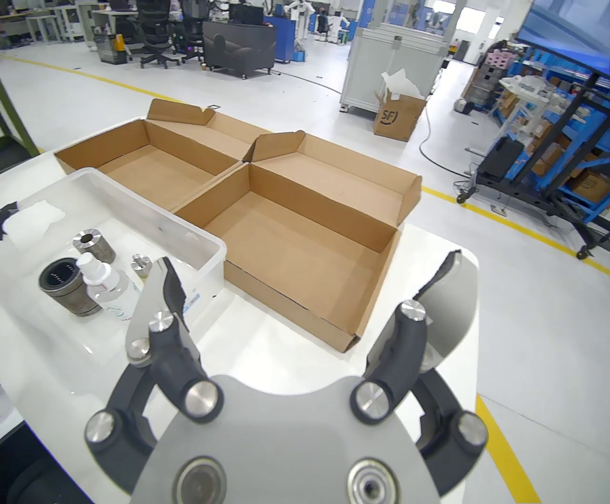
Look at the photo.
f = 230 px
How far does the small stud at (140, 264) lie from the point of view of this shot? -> Roughly 312 mm from the viewpoint.
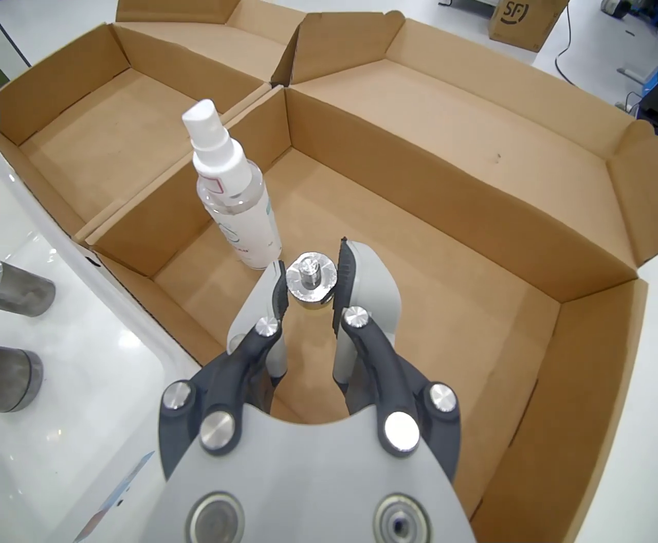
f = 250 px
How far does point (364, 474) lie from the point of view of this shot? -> Roughly 50 mm from the viewpoint.
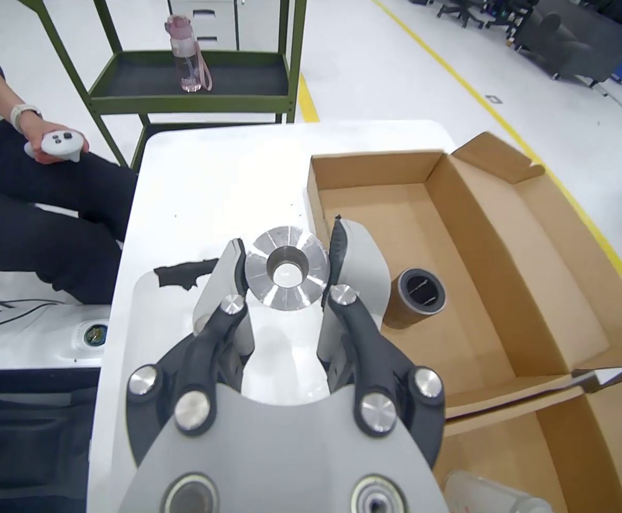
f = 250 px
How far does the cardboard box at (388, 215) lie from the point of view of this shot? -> Roughly 381 mm from the viewpoint.
